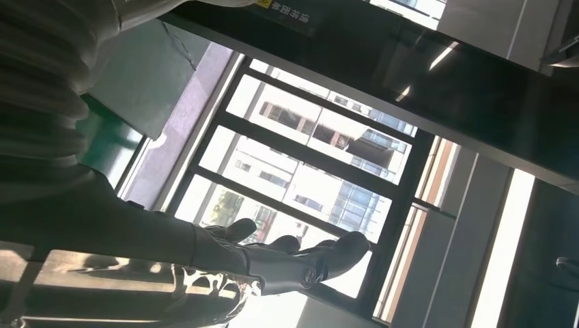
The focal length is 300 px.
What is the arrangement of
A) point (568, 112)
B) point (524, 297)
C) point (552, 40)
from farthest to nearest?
1. point (552, 40)
2. point (524, 297)
3. point (568, 112)

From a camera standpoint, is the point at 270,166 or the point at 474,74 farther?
the point at 270,166

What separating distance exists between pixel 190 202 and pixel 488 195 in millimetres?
2091

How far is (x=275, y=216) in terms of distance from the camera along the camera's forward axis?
225.5 centimetres

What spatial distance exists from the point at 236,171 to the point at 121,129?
1.697 meters

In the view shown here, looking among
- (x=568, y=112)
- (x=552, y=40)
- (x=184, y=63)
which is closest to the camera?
(x=568, y=112)

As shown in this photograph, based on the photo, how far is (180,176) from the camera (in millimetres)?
2172

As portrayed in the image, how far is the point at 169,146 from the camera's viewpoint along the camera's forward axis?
6.161 ft

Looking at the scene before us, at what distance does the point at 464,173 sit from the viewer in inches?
80.83

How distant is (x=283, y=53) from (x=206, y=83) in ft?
5.527

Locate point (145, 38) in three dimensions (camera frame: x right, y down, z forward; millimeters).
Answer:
(-259, -234, 528)

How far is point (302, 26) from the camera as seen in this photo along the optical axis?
411 mm

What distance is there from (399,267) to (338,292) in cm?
45.7

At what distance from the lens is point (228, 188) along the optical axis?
228.9cm

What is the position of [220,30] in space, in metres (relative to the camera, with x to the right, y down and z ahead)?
(-0.097, -0.196, 0.418)

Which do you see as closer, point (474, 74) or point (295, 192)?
point (474, 74)

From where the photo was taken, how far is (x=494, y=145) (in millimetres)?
390

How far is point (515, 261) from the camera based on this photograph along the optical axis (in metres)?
1.243

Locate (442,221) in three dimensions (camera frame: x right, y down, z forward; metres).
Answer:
(1.043, 0.361, 1.985)

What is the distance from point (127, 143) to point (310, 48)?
0.489 metres

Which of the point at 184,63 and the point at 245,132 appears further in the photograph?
the point at 245,132

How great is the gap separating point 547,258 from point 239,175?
193.9 cm

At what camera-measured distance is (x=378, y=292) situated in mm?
2006
